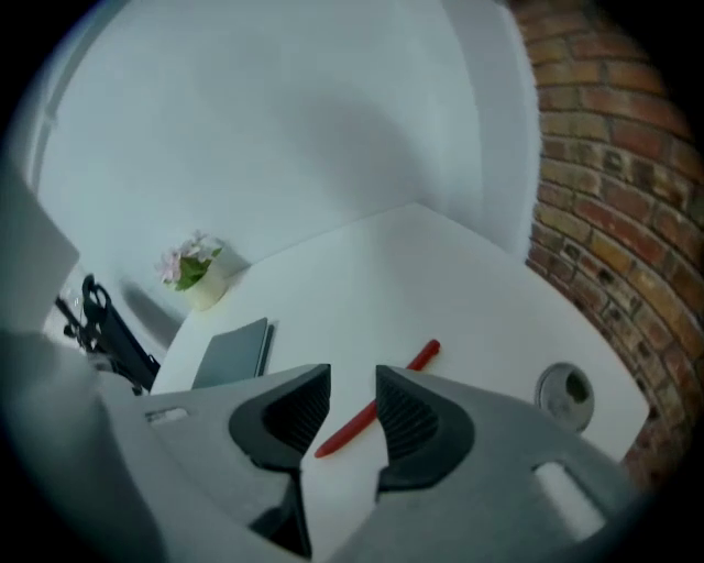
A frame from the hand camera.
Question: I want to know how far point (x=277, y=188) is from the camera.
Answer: Looks like 383 mm.

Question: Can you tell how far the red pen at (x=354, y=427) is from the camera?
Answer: Estimated at 105 mm.

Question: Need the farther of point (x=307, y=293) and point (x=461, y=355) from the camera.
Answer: Point (x=307, y=293).

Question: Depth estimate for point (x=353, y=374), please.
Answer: Around 156 mm.

